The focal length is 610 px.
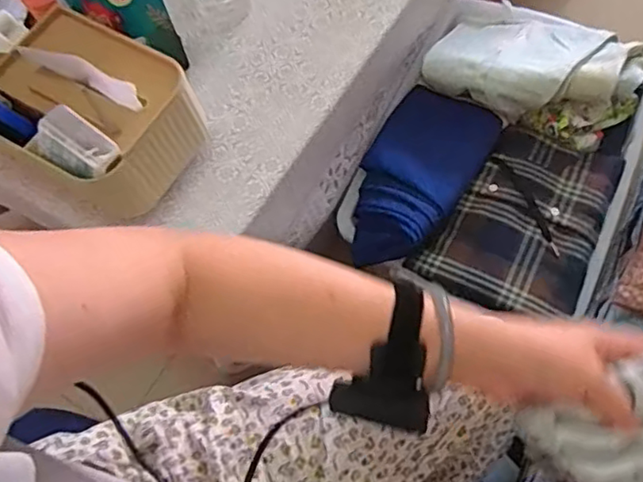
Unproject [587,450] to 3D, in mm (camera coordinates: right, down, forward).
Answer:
(177, 139, 388)

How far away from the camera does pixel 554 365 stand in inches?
14.77

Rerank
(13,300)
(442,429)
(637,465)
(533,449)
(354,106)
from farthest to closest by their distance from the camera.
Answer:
(354,106) → (442,429) → (533,449) → (637,465) → (13,300)

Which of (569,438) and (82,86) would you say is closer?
(569,438)

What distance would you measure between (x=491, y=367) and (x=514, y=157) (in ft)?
1.62

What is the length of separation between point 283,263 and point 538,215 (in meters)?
0.49

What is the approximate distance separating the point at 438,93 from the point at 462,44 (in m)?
0.09

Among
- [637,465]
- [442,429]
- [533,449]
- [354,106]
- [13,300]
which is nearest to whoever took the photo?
[13,300]

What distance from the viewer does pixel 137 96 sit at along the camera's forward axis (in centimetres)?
59.9

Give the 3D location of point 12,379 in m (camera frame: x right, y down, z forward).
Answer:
(-0.105, 0.047, 0.225)

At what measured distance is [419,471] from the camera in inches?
21.68

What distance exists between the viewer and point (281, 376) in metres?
0.57

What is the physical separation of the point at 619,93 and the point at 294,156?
1.586 ft

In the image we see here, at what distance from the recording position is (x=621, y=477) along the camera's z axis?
0.38 metres

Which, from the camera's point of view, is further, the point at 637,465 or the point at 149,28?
the point at 149,28

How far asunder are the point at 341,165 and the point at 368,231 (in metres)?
0.11

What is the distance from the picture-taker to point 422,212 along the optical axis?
29.79 inches

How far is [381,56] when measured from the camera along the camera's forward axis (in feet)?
2.47

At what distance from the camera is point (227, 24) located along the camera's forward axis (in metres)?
0.75

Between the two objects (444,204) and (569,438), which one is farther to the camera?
(444,204)

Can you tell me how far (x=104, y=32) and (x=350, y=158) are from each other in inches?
13.43

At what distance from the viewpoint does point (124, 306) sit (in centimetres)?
31.3

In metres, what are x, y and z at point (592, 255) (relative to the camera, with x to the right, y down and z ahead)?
(0.356, 0.020, 0.764)
